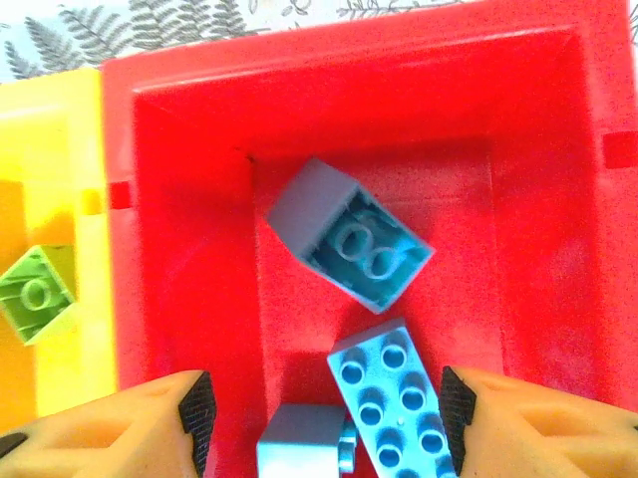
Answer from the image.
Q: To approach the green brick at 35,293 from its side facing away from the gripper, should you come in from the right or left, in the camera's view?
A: Left
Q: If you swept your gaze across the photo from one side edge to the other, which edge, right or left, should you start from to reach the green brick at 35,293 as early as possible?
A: Left
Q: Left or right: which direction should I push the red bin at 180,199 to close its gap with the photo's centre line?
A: Right
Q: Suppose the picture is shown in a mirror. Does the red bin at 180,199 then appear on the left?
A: No
